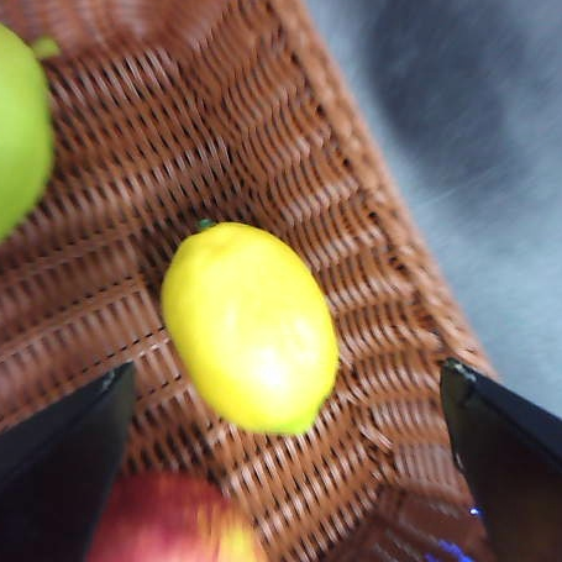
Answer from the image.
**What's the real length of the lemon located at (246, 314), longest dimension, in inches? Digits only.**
3.1

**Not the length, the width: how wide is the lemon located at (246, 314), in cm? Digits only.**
5.3

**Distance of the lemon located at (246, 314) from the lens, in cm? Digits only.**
18.4

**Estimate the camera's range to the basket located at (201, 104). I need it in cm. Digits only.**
24.9

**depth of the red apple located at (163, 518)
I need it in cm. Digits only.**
16.0

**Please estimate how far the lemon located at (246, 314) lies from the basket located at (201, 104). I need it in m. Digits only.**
0.112

